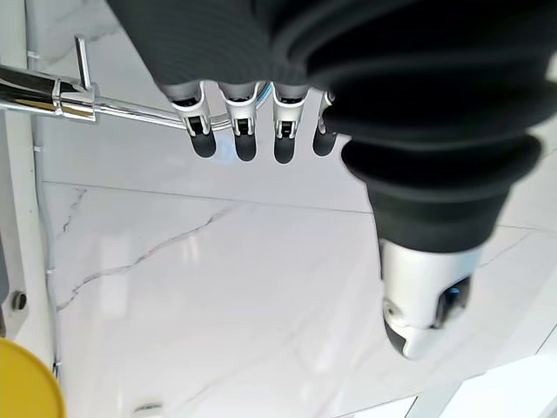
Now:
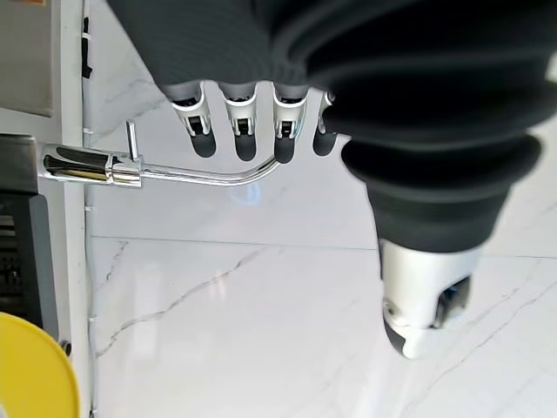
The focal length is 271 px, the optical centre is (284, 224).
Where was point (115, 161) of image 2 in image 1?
[64, 89]
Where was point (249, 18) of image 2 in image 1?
on the gripper
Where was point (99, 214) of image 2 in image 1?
[51, 156]
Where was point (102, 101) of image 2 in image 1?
[50, 20]
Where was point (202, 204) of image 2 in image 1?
[170, 153]
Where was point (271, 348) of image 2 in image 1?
[242, 304]
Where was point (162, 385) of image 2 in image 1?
[130, 338]
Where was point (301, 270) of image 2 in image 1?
[275, 229]
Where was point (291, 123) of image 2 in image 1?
on the gripper
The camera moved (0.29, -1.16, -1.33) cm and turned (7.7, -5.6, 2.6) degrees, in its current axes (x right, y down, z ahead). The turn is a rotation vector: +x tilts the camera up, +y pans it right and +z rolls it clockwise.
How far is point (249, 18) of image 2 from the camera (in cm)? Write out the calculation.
In image 1: it moves with the camera, so can't triangulate
Depth by eye ~ 6.1 cm
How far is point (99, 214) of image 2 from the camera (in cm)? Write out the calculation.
In image 1: (51, 156)
Lens distortion: small
With the camera's turn undone = (51, 156) rotated by (-7.7, 5.6, -2.6) degrees = (96, 206)
Parallax in y = 206 - 214 = -8 px, too small to triangulate
Depth by eye ~ 46.2 cm
